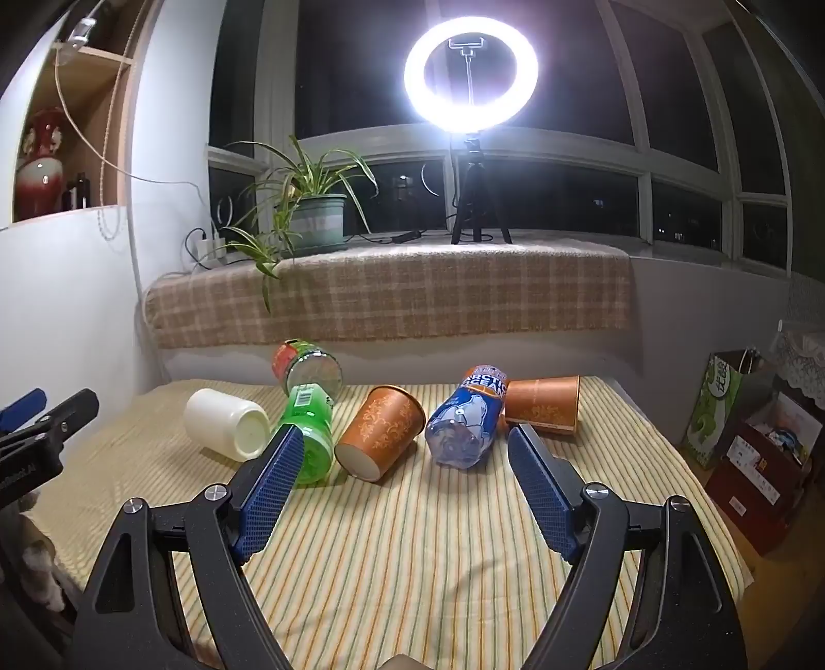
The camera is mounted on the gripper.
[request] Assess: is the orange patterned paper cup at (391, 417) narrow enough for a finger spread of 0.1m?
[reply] Yes
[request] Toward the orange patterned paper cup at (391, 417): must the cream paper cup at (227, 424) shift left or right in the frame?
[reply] right
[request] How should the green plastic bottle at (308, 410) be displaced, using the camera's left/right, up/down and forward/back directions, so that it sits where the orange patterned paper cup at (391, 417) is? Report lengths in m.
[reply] right 0.088, down 0.002, back 0.014
